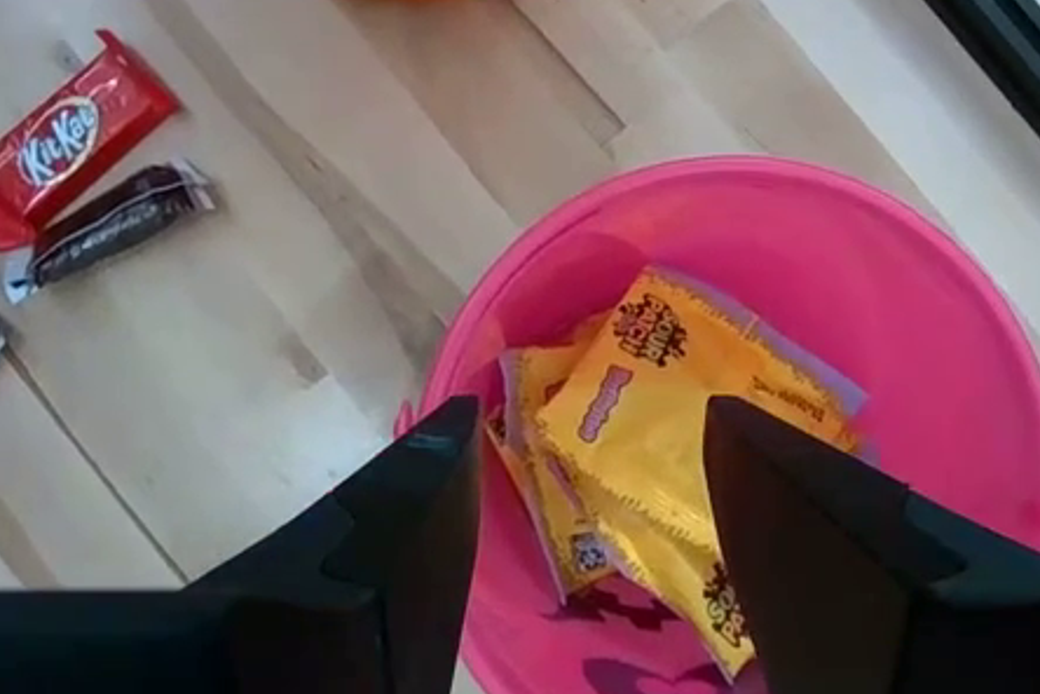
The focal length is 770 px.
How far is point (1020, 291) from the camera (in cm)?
29.4
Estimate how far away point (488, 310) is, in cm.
17.5
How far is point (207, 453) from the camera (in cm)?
27.6
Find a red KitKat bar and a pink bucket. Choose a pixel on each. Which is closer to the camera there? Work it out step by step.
Red KitKat bar: pixel (10, 191), depth ≈ 27.2 cm
Pink bucket: pixel (774, 228), depth ≈ 19.7 cm
Depths: 19.7 < 27.2
Closer to the camera: pink bucket
